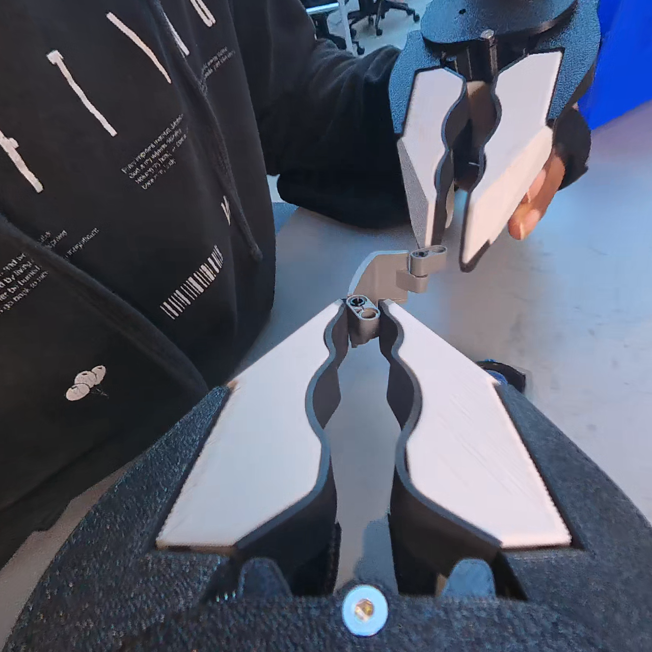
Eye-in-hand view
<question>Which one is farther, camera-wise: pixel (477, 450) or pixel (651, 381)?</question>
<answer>pixel (651, 381)</answer>
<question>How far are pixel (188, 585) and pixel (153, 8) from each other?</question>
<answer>about 27.2 cm</answer>
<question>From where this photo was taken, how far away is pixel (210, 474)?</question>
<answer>about 7.5 cm</answer>
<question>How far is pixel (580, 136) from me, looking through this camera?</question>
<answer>about 20.0 cm</answer>
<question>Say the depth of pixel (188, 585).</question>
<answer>about 5.9 cm</answer>
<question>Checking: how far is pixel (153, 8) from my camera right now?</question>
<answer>about 23.1 cm</answer>
